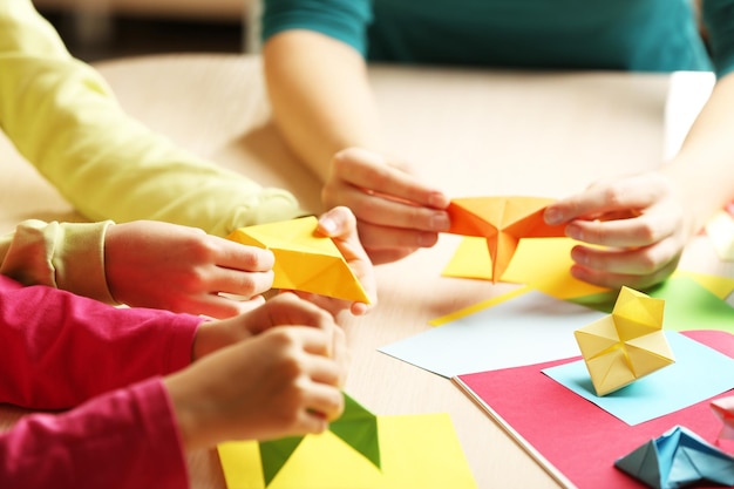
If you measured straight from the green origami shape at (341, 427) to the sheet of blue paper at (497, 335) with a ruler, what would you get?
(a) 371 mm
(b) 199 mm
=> b
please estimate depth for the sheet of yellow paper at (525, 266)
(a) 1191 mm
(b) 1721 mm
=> a
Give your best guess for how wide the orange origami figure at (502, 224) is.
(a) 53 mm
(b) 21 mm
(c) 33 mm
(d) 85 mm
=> d
